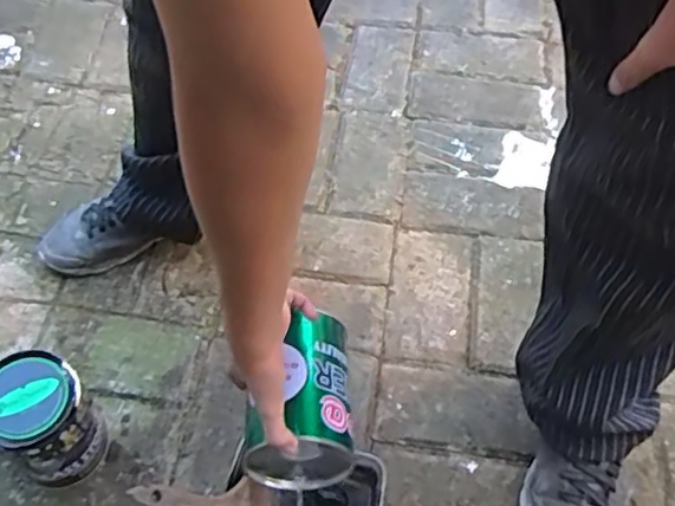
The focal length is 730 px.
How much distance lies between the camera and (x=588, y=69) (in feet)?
1.764

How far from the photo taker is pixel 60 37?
1242 millimetres

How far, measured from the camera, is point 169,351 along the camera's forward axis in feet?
2.949

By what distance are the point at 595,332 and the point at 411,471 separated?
0.880 feet

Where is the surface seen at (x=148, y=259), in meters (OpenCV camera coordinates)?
(-0.262, 0.010, 0.989)

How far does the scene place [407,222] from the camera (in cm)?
104.4

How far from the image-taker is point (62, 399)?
28.18 inches

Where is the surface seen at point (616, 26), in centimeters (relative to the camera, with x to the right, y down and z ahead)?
(18.0, -14.6, 49.9)

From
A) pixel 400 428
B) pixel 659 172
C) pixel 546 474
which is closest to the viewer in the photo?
pixel 659 172

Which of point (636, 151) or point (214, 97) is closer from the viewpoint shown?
point (214, 97)

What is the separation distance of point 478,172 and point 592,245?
0.467 meters

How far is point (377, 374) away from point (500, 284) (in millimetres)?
213

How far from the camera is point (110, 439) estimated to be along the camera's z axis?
0.823m

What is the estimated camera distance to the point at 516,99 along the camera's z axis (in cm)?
120.2

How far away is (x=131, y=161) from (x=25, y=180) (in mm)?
279

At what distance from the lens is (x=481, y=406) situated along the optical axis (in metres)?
0.880

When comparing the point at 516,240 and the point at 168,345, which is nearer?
the point at 168,345

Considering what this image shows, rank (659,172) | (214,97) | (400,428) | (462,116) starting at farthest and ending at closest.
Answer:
(462,116) → (400,428) → (659,172) → (214,97)

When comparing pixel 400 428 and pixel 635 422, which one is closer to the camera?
pixel 635 422

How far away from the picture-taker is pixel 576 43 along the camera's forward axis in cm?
54.2

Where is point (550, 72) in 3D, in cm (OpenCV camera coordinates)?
(34.2, -29.2, 123.6)

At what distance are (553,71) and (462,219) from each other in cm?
35.8

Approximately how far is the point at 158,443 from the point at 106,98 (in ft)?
2.051
